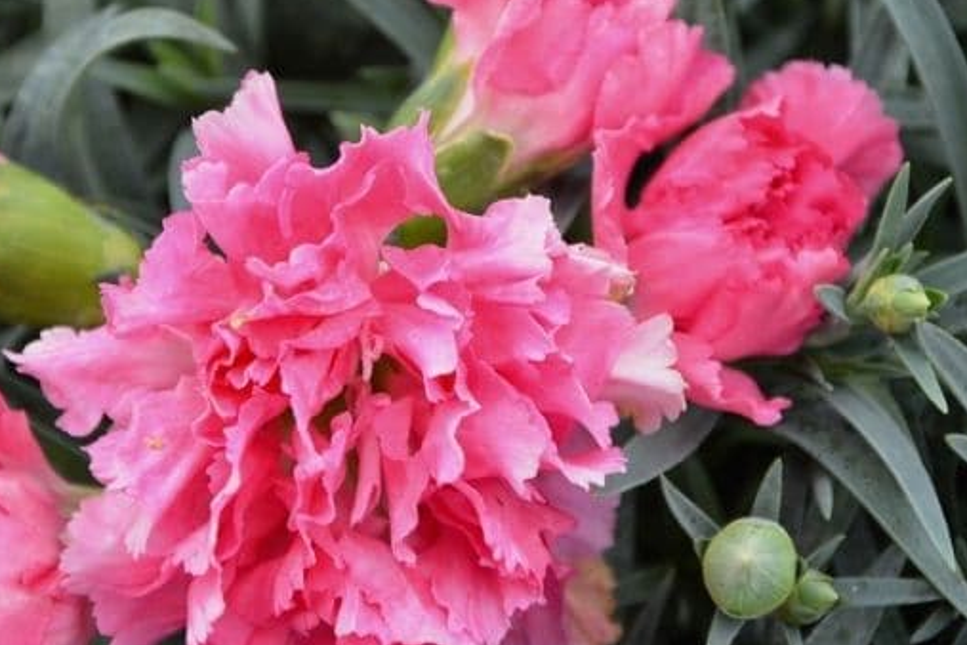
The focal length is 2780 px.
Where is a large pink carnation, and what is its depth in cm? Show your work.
Location: (340, 418)
Endpoints: (105, 630), (552, 229)
Apparent size = √((552 - 105)² + (630 - 229)²) = 601 px
True size ≈ 5.5 cm
Distance from the camera = focal length · true size / apparent size = 2780 · 5.5 / 601 = 25.4 cm
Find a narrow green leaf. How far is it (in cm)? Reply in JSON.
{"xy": [918, 39], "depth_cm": 29.0}
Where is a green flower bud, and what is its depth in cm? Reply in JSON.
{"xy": [750, 567], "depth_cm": 25.9}
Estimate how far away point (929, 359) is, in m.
0.272
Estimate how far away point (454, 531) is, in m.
0.259
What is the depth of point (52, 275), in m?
0.284
